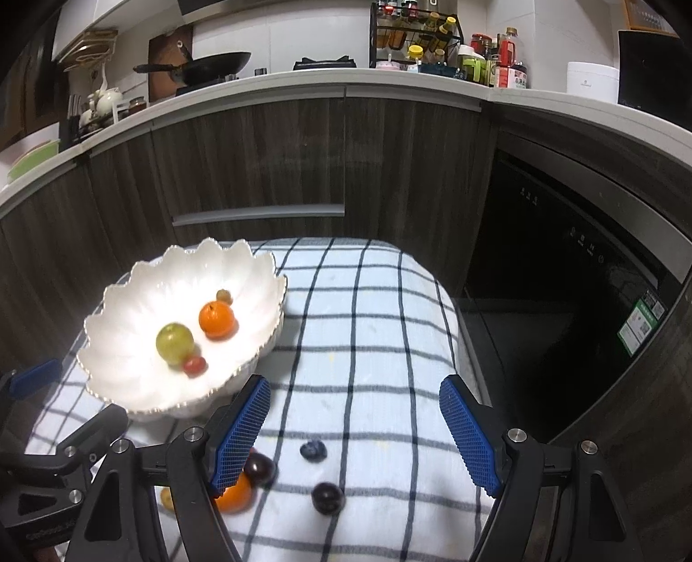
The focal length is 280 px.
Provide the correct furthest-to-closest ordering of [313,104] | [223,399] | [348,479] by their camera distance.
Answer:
[313,104] → [223,399] → [348,479]

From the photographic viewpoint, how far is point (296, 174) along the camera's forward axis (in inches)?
28.06

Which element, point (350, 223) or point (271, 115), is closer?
point (271, 115)

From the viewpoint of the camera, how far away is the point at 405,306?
351 mm

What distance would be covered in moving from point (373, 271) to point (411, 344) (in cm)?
14.7

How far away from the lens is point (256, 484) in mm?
179

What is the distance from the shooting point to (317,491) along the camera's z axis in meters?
0.16

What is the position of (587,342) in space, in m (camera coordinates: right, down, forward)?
(0.376, 0.087, 0.304)

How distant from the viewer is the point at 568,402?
32.6cm

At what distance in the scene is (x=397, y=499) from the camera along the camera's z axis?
6.46 inches

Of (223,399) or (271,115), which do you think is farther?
(271,115)

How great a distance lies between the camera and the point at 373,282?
395 millimetres

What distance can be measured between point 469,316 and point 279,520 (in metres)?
0.80

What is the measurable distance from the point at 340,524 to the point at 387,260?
1.198 ft

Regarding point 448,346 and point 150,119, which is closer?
point 448,346

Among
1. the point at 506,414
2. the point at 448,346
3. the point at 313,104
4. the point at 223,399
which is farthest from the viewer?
the point at 313,104

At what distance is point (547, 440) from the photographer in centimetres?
35.7

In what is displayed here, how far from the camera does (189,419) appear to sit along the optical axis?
0.23 m

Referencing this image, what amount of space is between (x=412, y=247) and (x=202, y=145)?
2.301 feet

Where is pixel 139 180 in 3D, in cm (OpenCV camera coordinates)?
(-68.0, -34.5, 69.0)

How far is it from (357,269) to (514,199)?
0.42 m

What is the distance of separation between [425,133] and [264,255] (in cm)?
54.4

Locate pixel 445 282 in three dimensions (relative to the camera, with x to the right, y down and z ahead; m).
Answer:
(0.343, 0.001, 0.918)
